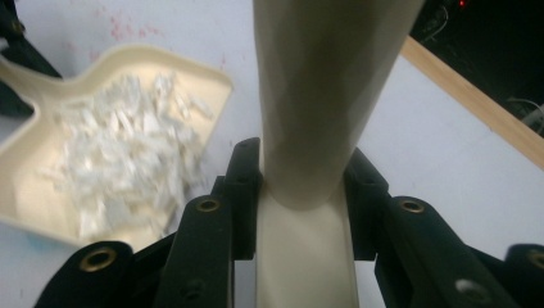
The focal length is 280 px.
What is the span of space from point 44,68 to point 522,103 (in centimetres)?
181.0

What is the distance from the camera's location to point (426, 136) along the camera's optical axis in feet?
0.93

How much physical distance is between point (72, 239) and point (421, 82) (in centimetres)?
37.3

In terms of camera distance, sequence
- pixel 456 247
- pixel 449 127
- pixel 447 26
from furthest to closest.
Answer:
pixel 447 26 > pixel 449 127 > pixel 456 247

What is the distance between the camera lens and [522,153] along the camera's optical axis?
32.0cm

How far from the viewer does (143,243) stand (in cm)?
16.9

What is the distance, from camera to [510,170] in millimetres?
281

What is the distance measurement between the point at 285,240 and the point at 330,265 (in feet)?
0.04

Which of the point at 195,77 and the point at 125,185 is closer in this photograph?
the point at 125,185

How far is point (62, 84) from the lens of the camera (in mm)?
218

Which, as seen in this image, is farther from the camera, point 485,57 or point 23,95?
point 485,57

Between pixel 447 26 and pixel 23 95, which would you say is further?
pixel 447 26

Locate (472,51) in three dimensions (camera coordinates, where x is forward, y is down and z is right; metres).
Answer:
(1.548, -0.570, 1.126)

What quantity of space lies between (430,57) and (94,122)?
17.09 inches

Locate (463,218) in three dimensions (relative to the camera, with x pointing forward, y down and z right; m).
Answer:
(0.232, 0.055, 0.161)

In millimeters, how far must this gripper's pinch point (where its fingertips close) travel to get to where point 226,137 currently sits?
126

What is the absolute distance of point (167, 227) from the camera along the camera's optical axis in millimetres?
177

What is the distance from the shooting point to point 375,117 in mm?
282

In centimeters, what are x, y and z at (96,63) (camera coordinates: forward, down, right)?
(24.2, -7.9, -15.2)

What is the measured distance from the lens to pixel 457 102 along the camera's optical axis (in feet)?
1.09

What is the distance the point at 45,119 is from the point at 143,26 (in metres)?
0.14

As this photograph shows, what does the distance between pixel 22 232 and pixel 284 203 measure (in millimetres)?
168

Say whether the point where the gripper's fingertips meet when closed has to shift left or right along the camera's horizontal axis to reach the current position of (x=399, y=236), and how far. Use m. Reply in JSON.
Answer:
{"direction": "right", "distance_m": 0.021}

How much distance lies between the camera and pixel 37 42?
243 millimetres

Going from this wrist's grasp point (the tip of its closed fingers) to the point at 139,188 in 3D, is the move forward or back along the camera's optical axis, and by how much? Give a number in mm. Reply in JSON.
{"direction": "forward", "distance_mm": 76}

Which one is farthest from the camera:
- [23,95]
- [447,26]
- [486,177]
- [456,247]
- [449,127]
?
[447,26]

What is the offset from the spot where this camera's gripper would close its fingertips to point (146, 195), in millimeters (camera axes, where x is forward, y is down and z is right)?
(74, 22, -92)
